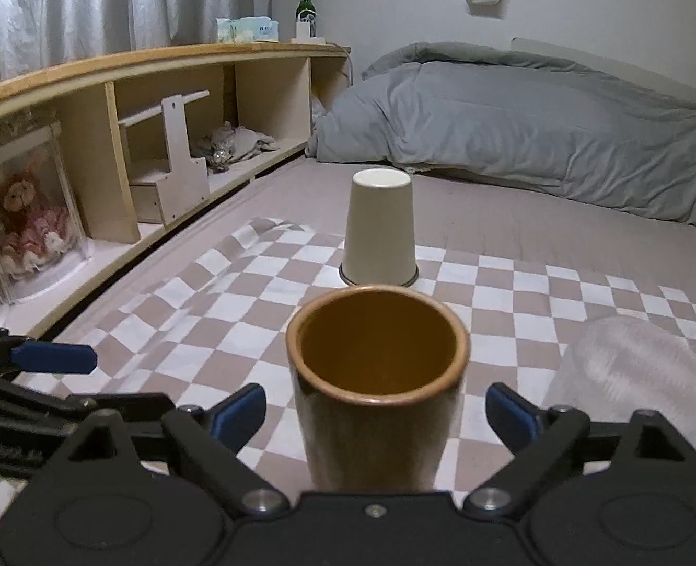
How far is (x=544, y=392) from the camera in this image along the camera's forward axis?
0.260 metres

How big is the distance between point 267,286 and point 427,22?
117.4 cm

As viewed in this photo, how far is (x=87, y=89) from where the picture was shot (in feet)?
1.332

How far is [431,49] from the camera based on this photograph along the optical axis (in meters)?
1.037

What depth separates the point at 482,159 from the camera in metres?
0.870

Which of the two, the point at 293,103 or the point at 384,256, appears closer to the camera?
the point at 384,256

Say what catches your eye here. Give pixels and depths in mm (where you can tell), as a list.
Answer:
- clear plastic cup [643, 378]
- green bottle [304, 4]: 1111 mm
- brown cup [377, 389]
- checkered cloth [246, 295]: 374 mm

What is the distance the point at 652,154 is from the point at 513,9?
658 mm

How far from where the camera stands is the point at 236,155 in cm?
85.9

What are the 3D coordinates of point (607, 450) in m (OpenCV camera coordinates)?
(0.061, 0.040, 0.071)

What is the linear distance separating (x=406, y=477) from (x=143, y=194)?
60.0 cm

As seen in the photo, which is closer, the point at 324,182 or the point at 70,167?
the point at 70,167

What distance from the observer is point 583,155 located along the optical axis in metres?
0.810

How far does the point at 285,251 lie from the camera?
44.8 cm

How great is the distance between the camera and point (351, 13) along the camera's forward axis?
113.3 centimetres

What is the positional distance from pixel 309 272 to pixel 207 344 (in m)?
0.139

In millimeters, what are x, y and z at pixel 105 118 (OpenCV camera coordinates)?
(-341, -226, 427)
